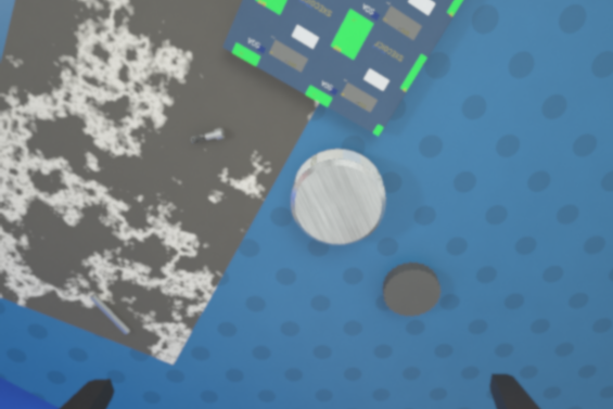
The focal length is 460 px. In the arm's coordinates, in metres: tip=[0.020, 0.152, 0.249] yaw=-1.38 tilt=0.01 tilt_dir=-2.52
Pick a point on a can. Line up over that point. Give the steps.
Can: at (337, 197)
Where the gripper would land: (331, 85)
Offset right in the picture ≈ 0.004 m
Offset up in the picture ≈ -0.092 m
Picture right, in the arm's axes = (cos(yaw), sin(yaw)) = (cos(-1.38), sin(-1.38)) = (0.190, -0.982)
Picture up, in the arm's axes = (-sin(yaw), cos(yaw)) = (0.982, 0.190)
Move = offset right × picture right + offset up × picture up = 0.004 × (0.190, -0.982) + (-0.092) × (0.982, 0.190) = (-0.090, -0.021) m
New position = tip + move = (0.020, 0.152) + (-0.090, -0.021) = (-0.070, 0.131) m
Distance to move = √((-0.090)² + (-0.021)²) = 0.092 m
Already lined up (within 0.02 m)? 0.092 ≥ 0.02, so no
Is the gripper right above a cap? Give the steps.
Cap: at (411, 289)
Where the gripper would land: (331, 85)
Offset right in the picture ≈ 0.077 m
Offset up in the picture ≈ -0.206 m
Picture right, in the arm's axes = (cos(yaw), sin(yaw)) = (cos(-1.38), sin(-1.38)) = (0.190, -0.982)
Picture up, in the arm's axes = (-sin(yaw), cos(yaw)) = (0.982, 0.190)
Move = offset right × picture right + offset up × picture up = 0.077 × (0.190, -0.982) + (-0.206) × (0.982, 0.190) = (-0.188, -0.115) m
New position = tip + move = (0.020, 0.152) + (-0.188, -0.115) = (-0.168, 0.037) m
Distance to move = √((-0.188)² + (-0.115)²) = 0.220 m
Lined up (within 0.02 m)? 0.220 ≥ 0.02, so no
